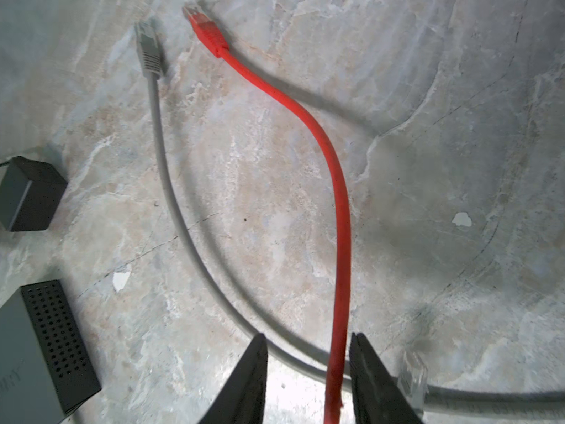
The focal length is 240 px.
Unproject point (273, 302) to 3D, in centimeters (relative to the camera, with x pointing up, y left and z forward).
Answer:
(-5.4, 0.5, 15.7)

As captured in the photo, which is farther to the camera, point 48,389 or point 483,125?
point 48,389

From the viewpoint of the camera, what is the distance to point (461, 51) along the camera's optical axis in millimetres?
118

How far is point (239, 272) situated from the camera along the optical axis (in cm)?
16.7

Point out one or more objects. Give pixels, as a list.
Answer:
- red cable [342,221]
- grey cable [163,166]

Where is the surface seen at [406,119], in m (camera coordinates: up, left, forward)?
(0.049, -0.070, 0.128)

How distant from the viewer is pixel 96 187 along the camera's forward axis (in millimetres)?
225

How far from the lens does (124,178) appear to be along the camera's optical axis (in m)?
0.212

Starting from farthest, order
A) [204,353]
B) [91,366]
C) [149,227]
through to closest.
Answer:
[91,366]
[149,227]
[204,353]

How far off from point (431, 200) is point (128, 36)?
0.864 ft

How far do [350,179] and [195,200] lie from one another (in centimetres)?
11.3

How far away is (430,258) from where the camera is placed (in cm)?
12.2

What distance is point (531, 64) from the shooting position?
105 millimetres

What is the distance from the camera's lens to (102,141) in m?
0.224

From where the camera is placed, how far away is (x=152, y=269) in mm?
198

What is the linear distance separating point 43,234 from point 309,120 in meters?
0.274

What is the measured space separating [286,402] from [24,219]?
0.257 metres
